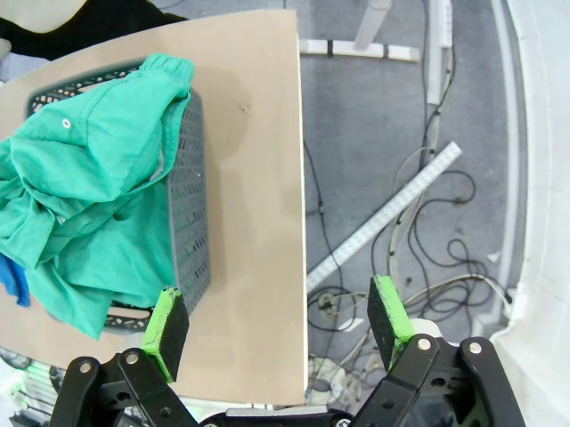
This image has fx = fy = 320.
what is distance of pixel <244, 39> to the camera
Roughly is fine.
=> 38 cm
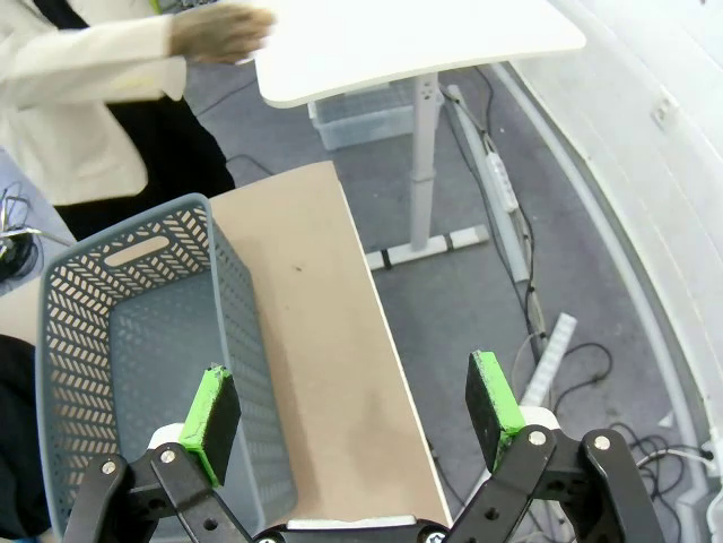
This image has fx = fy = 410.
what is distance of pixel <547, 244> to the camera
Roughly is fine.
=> 140 cm
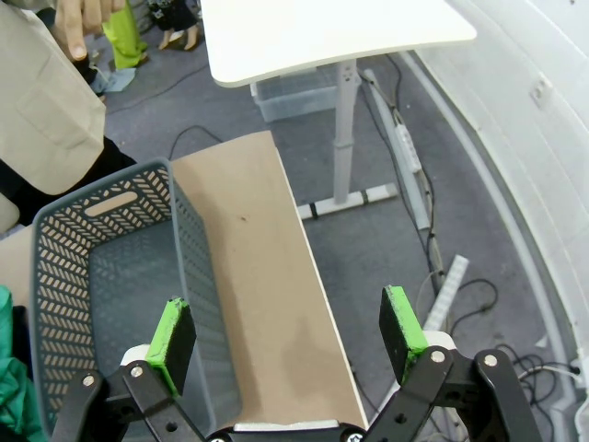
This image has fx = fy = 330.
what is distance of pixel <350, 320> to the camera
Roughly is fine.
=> 125 cm
